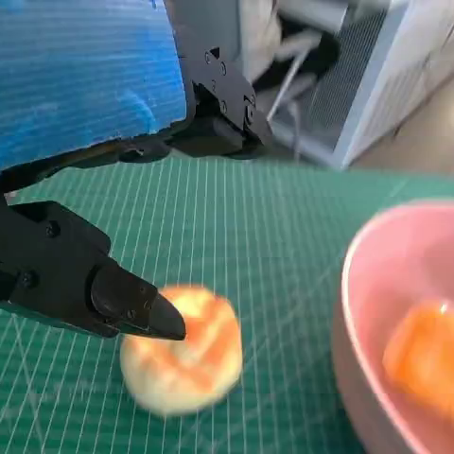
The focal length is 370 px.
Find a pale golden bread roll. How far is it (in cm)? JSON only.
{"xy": [174, 377], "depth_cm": 20.1}
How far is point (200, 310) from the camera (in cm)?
22.1
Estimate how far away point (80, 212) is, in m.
0.339
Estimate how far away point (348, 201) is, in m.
0.373
